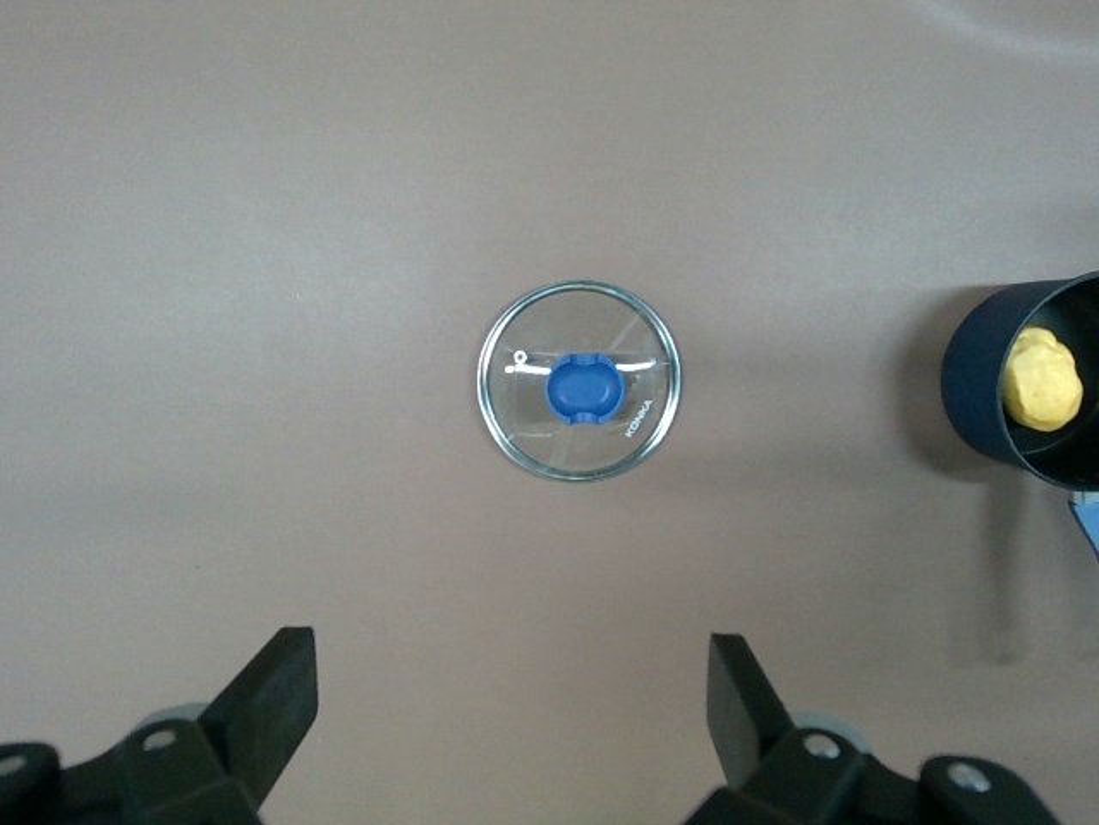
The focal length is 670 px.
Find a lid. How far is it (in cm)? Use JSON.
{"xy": [579, 380], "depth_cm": 51.8}
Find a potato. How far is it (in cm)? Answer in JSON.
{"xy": [1043, 380], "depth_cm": 53.7}
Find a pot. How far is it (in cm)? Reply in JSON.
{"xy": [979, 387], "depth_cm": 53.0}
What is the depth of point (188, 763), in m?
0.101
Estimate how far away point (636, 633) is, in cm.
61.1
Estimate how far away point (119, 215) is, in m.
0.545
